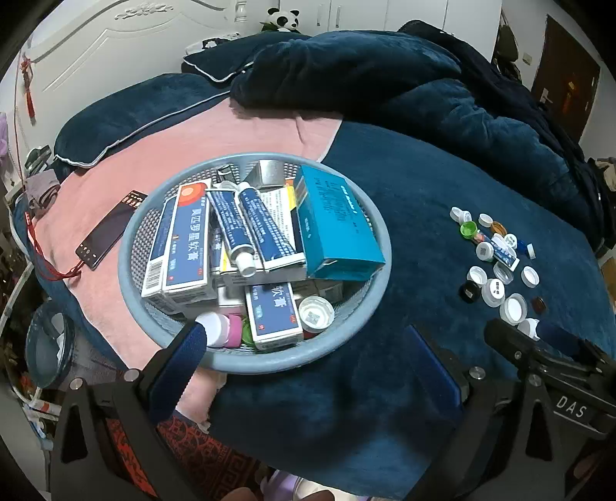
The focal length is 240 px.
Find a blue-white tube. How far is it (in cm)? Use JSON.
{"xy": [240, 247], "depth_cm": 15.8}
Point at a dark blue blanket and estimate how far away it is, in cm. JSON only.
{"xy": [399, 82], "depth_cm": 47.9}
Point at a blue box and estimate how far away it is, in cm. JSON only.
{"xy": [341, 247], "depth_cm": 17.5}
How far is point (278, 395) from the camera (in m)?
0.187
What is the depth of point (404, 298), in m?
0.254
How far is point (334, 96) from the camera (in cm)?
52.4
